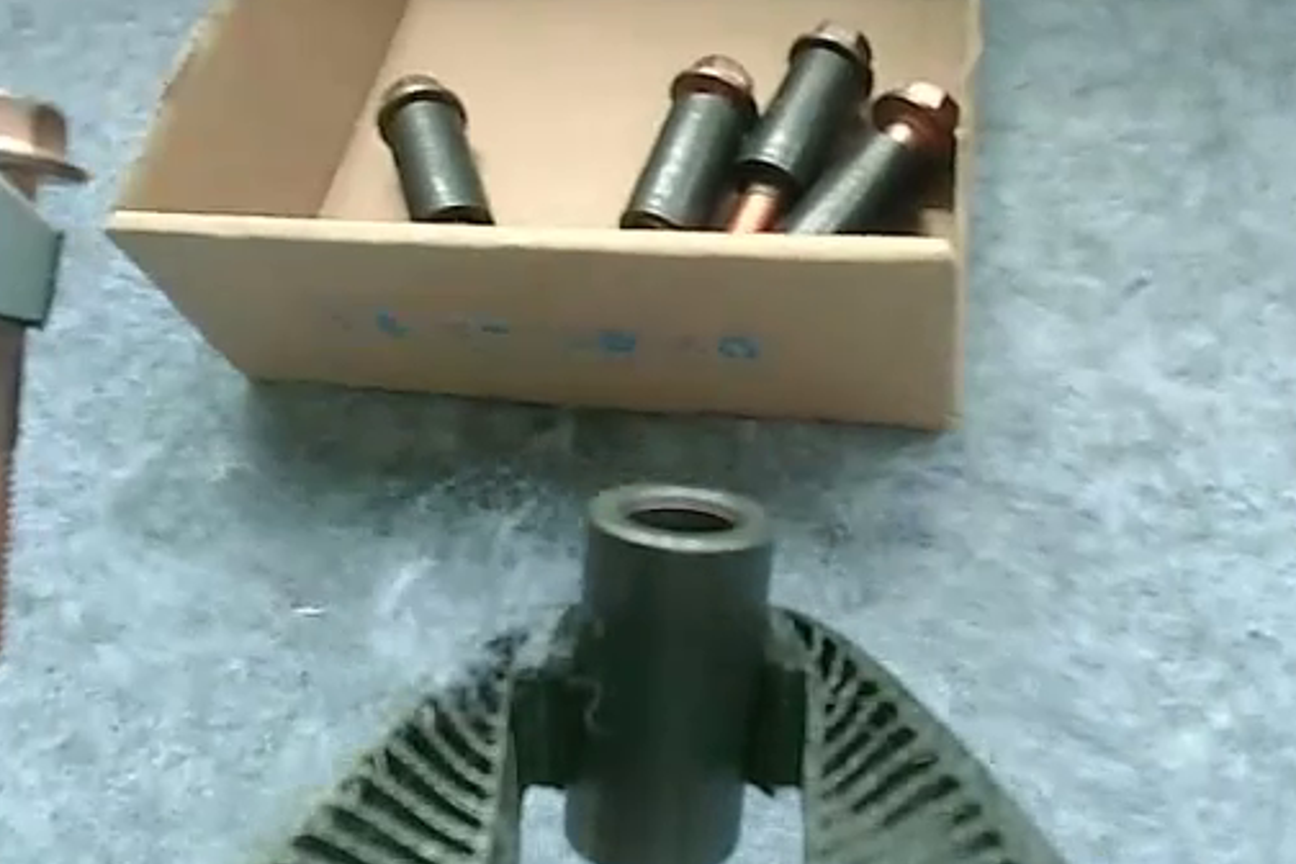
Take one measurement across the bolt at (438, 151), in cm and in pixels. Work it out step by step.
Real size ~ 1.6 cm
Endpoints: (398, 162), (470, 144)
Size in pixels = sqrt((470 - 398)**2 + (162 - 144)**2) = 74 px
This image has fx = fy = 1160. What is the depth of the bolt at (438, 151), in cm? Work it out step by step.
Depth = focal length * real size / size in pixels = 1160 * 1.6 / 74 = 25.1 cm
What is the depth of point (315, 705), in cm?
21.1
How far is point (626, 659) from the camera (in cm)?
10.9
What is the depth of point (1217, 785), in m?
0.182
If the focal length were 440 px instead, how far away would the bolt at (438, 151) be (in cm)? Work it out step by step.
Depth = focal length * real size / size in pixels = 440 * 1.6 / 74 = 9.5 cm
